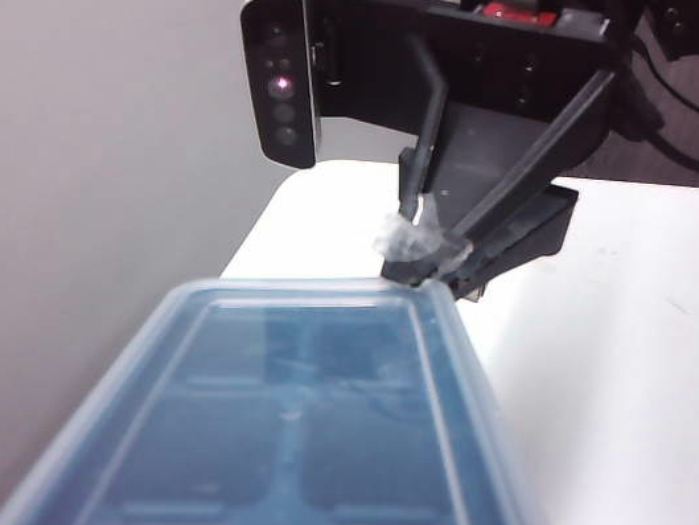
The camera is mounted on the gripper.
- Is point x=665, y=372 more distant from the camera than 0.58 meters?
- No
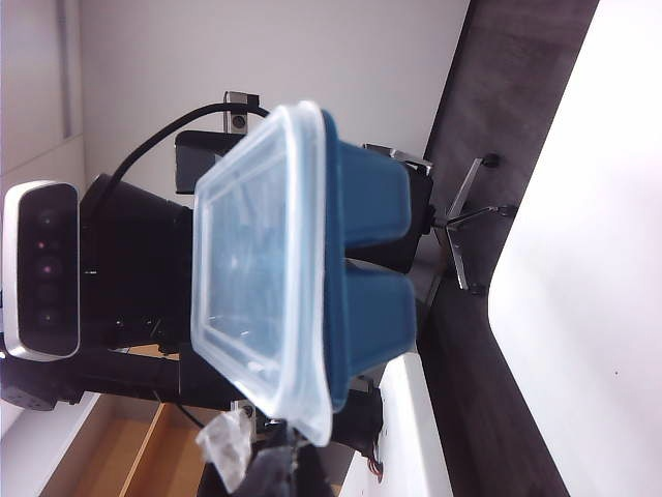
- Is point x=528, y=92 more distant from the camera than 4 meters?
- No
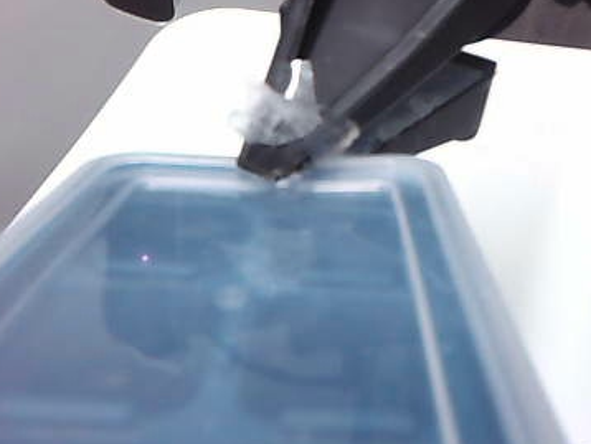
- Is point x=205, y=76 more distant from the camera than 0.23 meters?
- Yes
